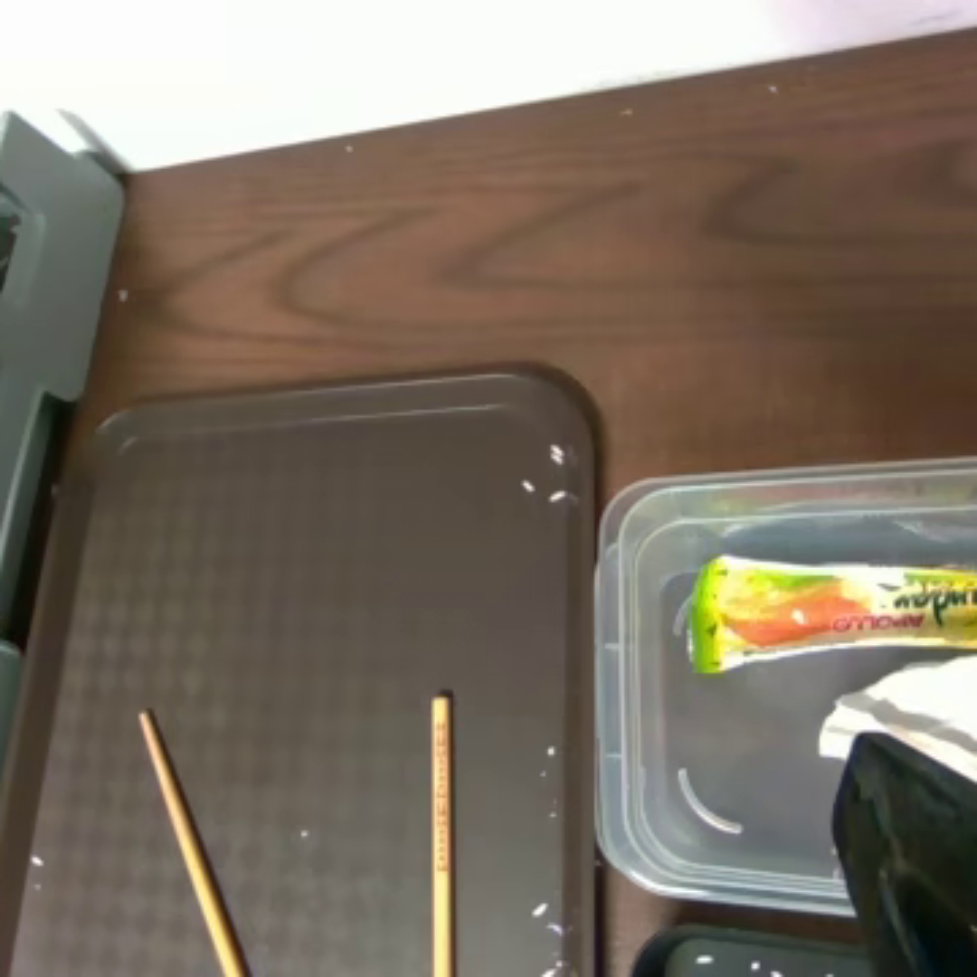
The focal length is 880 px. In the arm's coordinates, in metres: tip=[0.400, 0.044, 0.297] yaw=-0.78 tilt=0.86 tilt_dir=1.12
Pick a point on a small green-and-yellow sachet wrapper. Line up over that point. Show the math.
Small green-and-yellow sachet wrapper: at (774, 609)
Spot straight below the gripper: (651, 823)
Error right in the image: about 0.056 m
Error up in the image: about 0.077 m
Image right, in the arm's axes = (cos(yaw), sin(yaw)) = (cos(-0.78), sin(-0.78)) = (0.711, -0.703)
Image up, in the arm's axes = (-sin(yaw), cos(yaw)) = (0.703, 0.711)
Move = error right * image right + error up * image up = 0.056 * (0.711, -0.703) + 0.077 * (0.703, 0.711) = (0.094, 0.015) m
Goal = tip + move = (0.400, 0.044) + (0.094, 0.015) = (0.494, 0.059) m
Distance to move = sqrt(0.094^2 + 0.015^2) = 0.095 m
Lined up already (within 0.02 m)? 0.095 >= 0.02, so no
